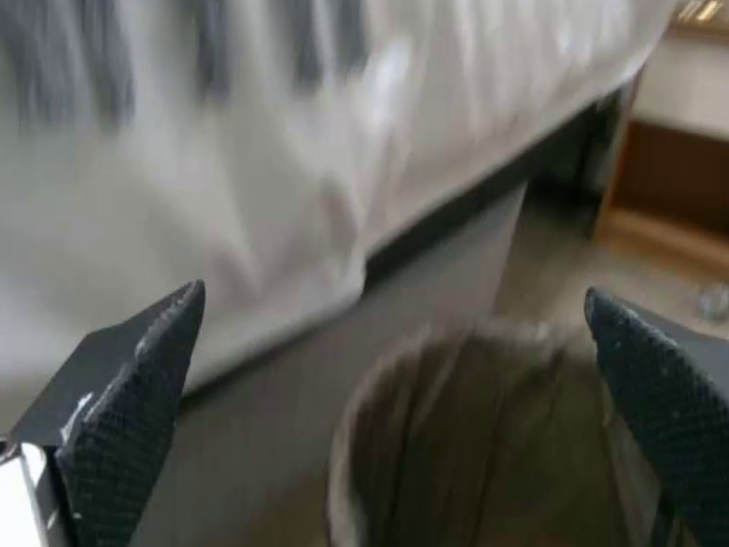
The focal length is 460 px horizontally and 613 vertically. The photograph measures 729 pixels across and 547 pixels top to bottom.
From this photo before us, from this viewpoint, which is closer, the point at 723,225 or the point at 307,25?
the point at 307,25

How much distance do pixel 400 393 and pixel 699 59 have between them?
3.573 feet

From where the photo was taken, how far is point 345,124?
0.278 m

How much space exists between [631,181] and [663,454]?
4.662ft

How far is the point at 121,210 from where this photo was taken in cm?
18.1

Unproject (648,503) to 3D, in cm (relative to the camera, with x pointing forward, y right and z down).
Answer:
(29.2, 17.9, 10.9)

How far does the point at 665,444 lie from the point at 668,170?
1.421m

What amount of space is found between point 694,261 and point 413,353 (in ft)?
3.810

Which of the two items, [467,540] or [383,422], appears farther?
[467,540]

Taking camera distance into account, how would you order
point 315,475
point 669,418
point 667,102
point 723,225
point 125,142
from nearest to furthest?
point 669,418, point 125,142, point 315,475, point 667,102, point 723,225

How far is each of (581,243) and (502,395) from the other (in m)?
1.029

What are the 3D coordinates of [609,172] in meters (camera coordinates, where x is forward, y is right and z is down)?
(1.202, 0.624, -0.194)

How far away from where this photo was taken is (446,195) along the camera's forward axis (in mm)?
497

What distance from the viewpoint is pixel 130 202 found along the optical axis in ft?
0.603

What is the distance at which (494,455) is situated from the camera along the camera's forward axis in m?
0.320

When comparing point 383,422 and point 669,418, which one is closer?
point 669,418

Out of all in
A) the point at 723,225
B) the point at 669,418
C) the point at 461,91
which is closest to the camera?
the point at 669,418

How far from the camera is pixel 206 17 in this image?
0.195 metres

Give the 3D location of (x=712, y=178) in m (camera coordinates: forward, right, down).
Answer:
(1.219, 0.896, -0.183)

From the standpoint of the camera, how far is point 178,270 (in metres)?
0.217

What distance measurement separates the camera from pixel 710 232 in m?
1.199

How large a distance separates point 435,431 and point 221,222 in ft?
0.553

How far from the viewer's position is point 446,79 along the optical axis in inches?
15.04
